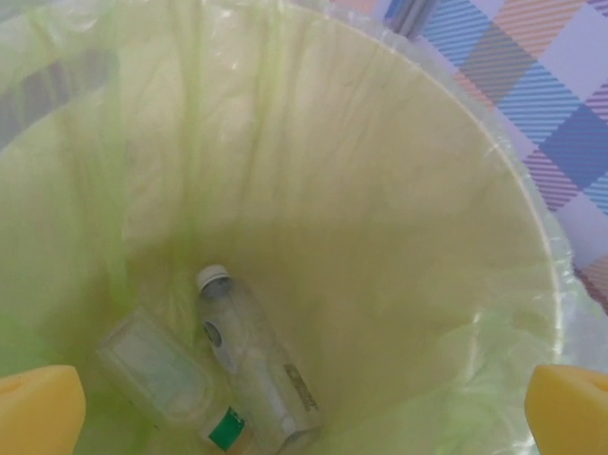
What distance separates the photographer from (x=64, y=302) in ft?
0.997

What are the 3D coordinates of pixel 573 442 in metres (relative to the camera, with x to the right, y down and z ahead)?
(0.049, 0.039, 0.081)

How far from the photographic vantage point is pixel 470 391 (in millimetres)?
174

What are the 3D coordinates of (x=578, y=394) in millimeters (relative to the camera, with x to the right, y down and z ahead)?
(49, 30, 79)

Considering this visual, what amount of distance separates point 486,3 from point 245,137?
20.10 inches

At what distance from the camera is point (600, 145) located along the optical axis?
0.583 m

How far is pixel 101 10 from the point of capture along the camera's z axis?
205 mm

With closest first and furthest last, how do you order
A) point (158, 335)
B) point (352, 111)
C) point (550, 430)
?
point (550, 430)
point (352, 111)
point (158, 335)

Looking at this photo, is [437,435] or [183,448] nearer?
[437,435]

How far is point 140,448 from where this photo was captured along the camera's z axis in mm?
333

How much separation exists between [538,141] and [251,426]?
558 millimetres

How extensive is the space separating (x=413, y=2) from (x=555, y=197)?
0.369m

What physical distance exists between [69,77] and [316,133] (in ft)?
0.495

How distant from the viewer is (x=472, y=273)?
0.233m

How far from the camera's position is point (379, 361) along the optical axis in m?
0.311

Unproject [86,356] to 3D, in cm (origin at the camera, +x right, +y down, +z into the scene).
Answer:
(-16.5, 9.8, 33.5)

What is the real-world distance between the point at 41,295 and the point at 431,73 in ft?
0.877

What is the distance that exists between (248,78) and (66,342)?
0.223m

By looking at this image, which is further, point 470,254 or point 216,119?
point 216,119

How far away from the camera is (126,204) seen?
327 mm

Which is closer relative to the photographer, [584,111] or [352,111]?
[352,111]

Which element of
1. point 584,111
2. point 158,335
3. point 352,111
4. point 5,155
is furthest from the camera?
point 584,111

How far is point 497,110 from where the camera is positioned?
0.677m
